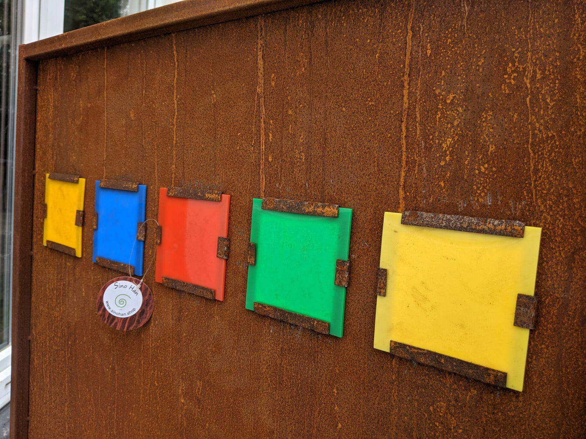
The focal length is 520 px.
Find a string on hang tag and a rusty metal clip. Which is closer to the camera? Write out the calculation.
String on hang tag: pixel (133, 250), depth ≈ 50.3 cm
Rusty metal clip: pixel (464, 223), depth ≈ 33.6 cm
Compare the depths: 33.6 < 50.3
Closer to the camera: rusty metal clip
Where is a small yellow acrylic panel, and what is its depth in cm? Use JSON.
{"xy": [457, 294], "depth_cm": 34.1}
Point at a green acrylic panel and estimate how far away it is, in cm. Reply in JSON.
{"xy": [299, 263], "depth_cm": 40.0}
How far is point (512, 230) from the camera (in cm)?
32.3
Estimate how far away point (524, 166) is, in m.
0.323
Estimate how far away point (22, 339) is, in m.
0.613
